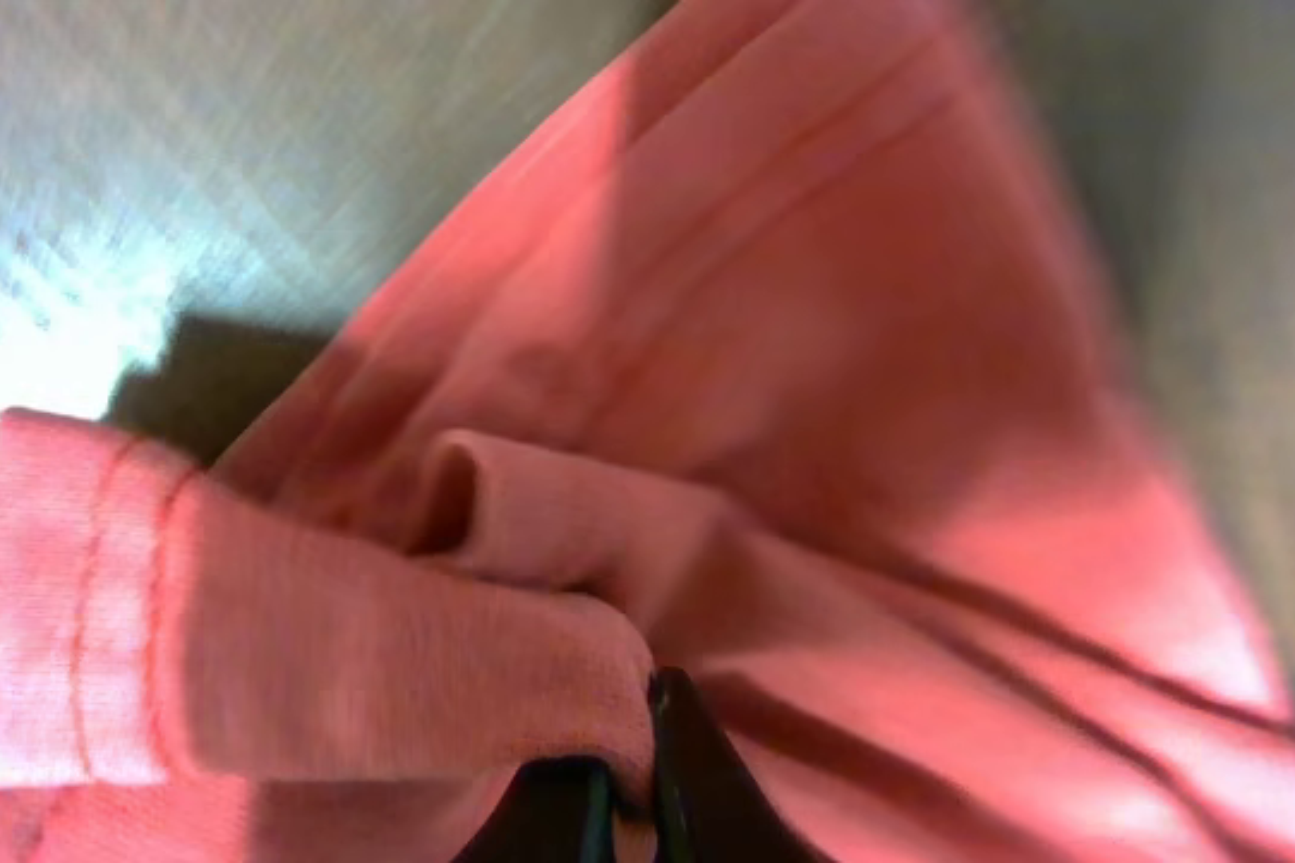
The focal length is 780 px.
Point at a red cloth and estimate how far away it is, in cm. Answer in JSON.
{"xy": [713, 427], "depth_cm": 11.1}
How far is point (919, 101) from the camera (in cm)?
10.8
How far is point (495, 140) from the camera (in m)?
0.097
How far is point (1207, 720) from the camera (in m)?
0.148
